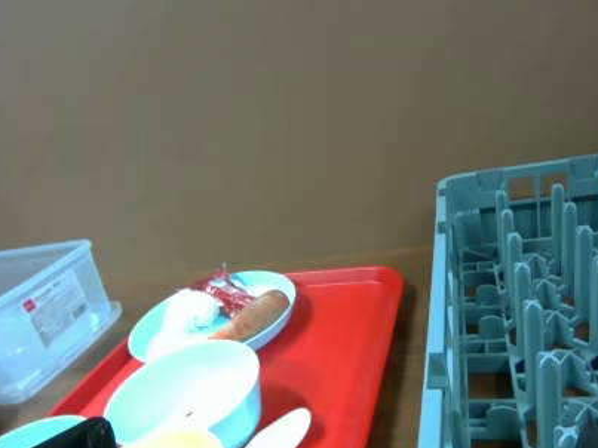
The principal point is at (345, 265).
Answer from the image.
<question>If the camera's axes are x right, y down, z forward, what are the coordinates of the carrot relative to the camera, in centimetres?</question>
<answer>(-8.0, 4.4, 48.8)</answer>
